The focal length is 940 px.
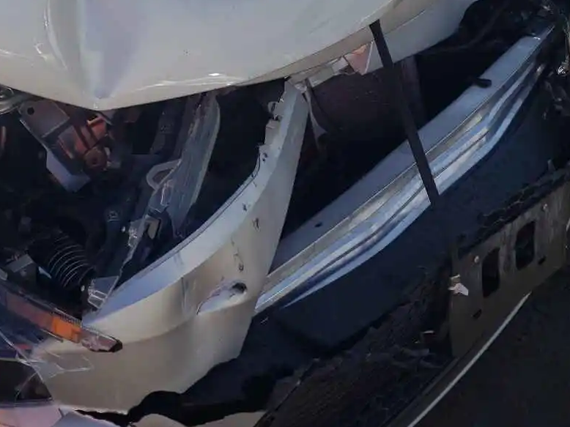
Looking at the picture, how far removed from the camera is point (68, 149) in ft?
5.92

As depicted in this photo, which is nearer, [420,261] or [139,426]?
[139,426]

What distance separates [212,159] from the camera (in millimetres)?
1821

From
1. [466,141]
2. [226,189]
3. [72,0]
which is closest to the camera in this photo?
[72,0]

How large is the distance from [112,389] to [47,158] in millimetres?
489

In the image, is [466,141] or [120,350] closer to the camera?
[120,350]

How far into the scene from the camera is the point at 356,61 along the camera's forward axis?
76.0 inches

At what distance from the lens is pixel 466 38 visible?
7.86 ft

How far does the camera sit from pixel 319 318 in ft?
6.14

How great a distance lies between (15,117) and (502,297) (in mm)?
1114

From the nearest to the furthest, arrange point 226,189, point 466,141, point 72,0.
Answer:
point 72,0
point 226,189
point 466,141

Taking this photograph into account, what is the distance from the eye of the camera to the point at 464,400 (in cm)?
260

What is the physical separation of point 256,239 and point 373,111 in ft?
2.39

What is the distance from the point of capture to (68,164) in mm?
1817

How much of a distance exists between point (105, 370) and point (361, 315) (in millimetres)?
550

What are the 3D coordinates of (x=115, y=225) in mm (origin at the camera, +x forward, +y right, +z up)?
(1693, -308, -23)

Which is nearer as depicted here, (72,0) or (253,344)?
(72,0)

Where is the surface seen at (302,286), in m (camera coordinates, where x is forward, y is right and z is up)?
(1.87, 0.03, -0.14)

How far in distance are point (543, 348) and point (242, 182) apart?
1373mm

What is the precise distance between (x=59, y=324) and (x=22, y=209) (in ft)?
1.17

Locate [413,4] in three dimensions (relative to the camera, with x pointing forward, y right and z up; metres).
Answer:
(1.94, 0.26, 0.43)

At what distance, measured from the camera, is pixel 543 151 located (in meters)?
2.27

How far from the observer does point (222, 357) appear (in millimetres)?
1727
